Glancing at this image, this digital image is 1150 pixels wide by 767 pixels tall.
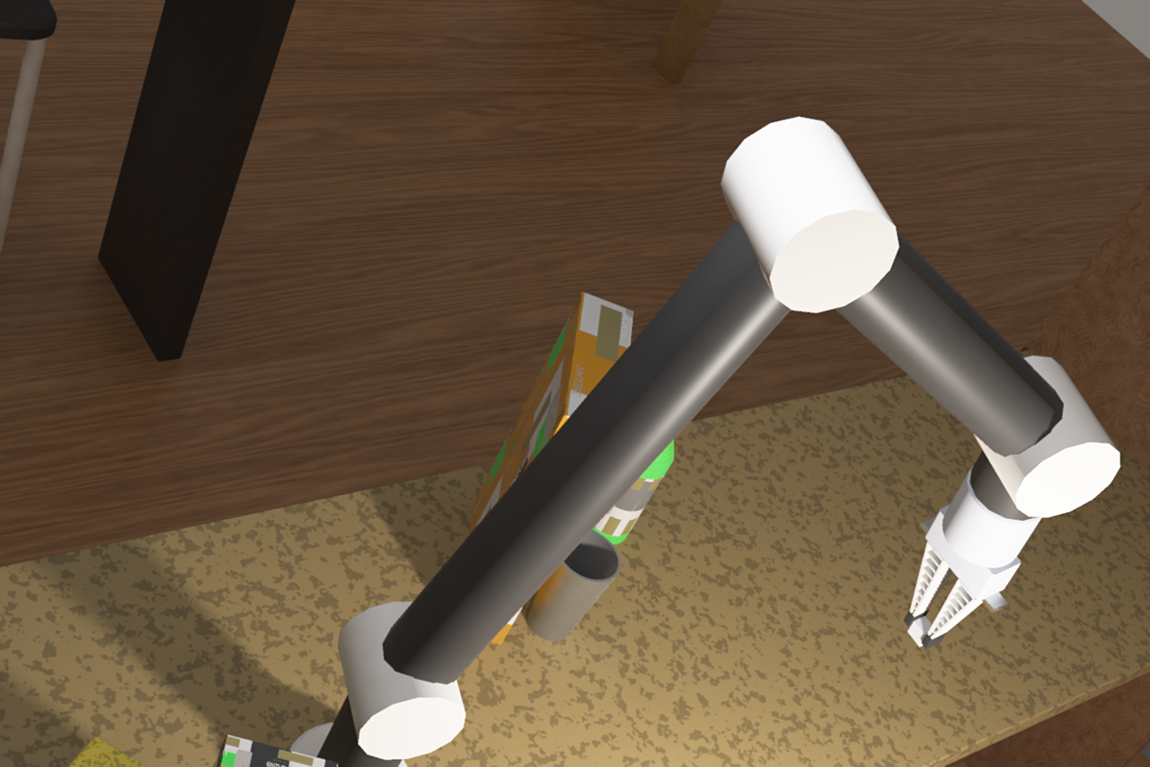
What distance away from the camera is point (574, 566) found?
1.70m

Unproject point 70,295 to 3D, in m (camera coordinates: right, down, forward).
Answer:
(-0.843, -0.146, 2.711)

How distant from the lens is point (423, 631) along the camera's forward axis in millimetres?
1285

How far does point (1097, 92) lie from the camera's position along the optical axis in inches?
203.06

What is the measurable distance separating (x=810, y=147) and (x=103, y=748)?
78.6 cm

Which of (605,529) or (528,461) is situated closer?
(528,461)

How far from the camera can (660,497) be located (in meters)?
1.93

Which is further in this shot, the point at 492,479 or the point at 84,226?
the point at 84,226

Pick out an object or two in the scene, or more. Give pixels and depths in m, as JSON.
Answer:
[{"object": "cup", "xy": [572, 589], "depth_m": 1.631}]

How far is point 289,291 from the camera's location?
9.636 feet

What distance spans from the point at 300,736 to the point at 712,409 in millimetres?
1813

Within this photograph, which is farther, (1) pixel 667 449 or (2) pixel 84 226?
(2) pixel 84 226

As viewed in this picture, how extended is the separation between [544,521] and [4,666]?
1.793 ft

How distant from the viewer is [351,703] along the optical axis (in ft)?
4.37

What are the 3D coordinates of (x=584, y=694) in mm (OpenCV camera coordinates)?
(10, 318, 1660)

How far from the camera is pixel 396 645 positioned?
130.5 cm

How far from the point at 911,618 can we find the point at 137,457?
1.40 meters

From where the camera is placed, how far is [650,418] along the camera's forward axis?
1.15 metres
